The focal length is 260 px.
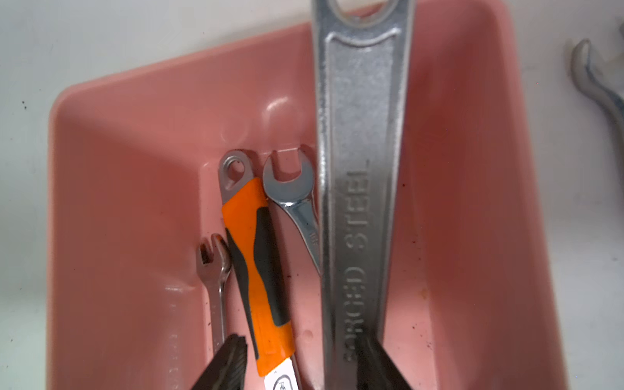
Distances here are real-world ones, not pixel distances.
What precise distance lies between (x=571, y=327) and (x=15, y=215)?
37.8 cm

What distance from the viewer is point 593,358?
5.27 inches

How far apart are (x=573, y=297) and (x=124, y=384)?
0.717ft

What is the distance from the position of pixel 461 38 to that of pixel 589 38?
11.4 cm

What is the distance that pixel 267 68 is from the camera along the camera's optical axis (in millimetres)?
105

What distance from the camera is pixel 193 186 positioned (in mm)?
164

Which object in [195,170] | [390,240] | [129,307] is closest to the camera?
[390,240]

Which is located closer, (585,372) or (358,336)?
(358,336)

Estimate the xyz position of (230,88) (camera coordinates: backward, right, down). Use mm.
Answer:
(-113, -36, -44)

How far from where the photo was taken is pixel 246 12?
0.181 metres

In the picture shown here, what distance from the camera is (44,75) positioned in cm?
20.5

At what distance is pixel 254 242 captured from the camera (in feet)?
0.488

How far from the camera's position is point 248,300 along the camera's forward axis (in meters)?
0.147

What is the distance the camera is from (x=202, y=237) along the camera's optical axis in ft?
0.540

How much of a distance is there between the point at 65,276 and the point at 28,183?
175 millimetres

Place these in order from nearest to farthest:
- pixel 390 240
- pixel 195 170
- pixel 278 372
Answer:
1. pixel 390 240
2. pixel 278 372
3. pixel 195 170

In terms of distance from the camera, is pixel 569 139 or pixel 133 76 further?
pixel 569 139

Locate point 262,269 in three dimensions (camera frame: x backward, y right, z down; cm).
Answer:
(-14.7, -2.9, 4.0)

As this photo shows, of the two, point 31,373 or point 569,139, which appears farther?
point 31,373

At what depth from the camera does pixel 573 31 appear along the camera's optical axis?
5.88 inches

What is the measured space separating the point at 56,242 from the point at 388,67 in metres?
0.129

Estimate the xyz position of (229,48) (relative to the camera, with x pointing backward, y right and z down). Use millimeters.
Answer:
(-95, -31, -50)
